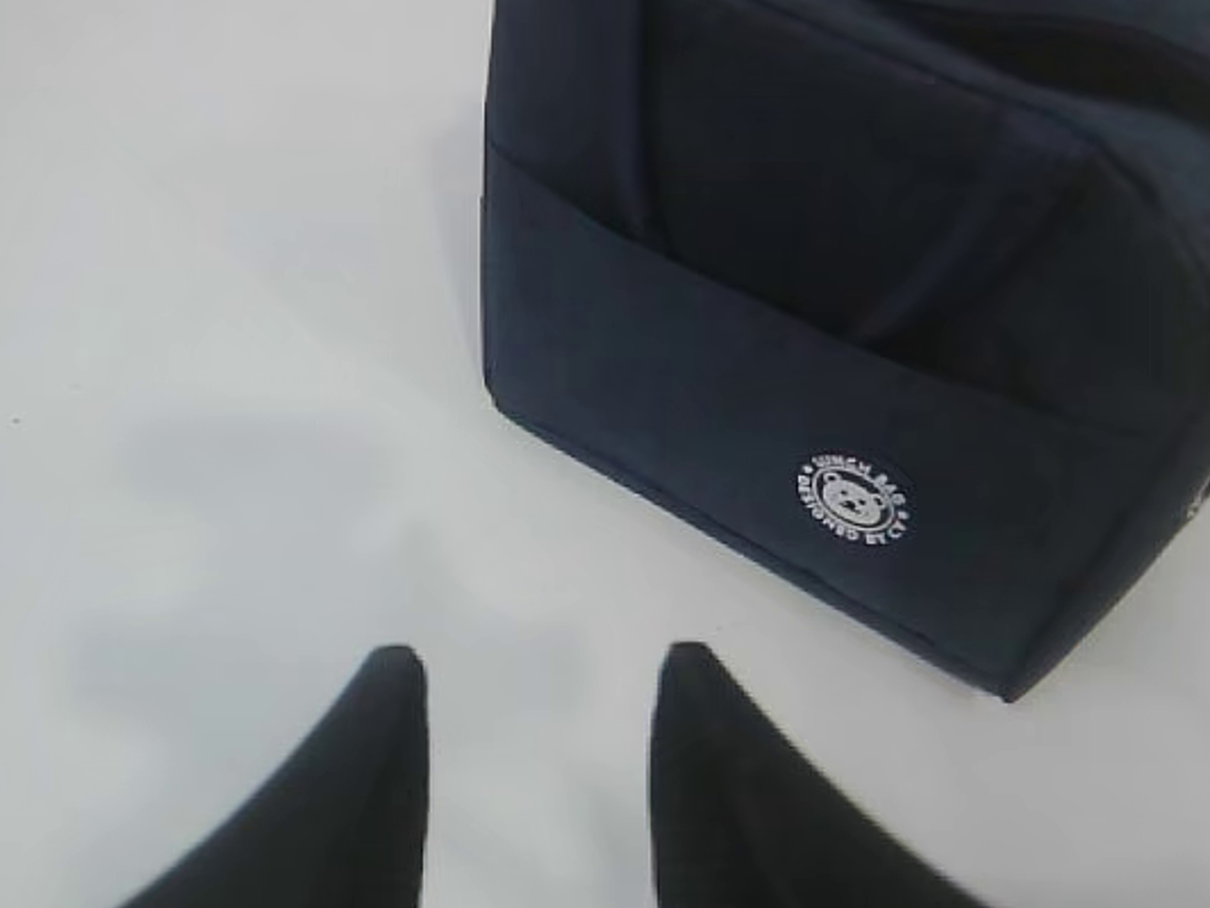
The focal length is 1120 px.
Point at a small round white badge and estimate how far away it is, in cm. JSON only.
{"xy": [856, 504], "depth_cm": 32.8}
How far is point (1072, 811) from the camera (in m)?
0.33
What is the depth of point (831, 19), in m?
0.25
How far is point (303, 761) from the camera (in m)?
0.09
